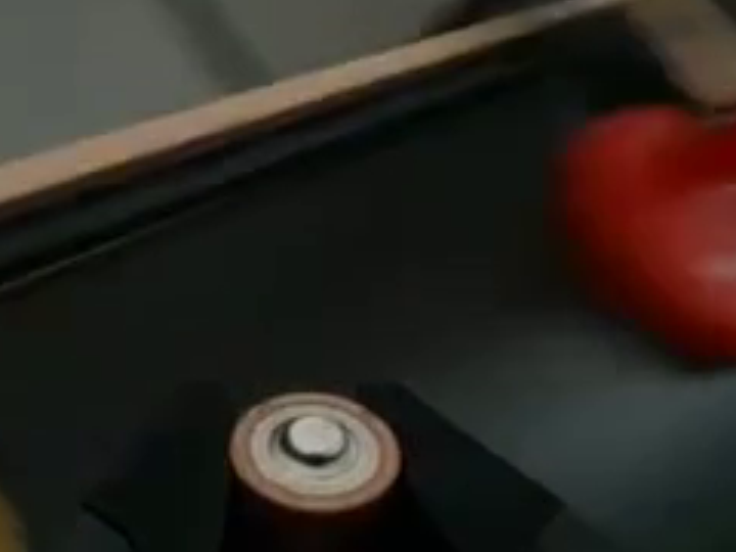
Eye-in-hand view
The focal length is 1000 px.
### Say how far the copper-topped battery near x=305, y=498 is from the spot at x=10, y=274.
Approximately 241 mm.

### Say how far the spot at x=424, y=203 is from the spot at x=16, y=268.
Approximately 207 mm.

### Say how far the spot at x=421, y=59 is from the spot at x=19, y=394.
Approximately 279 mm.

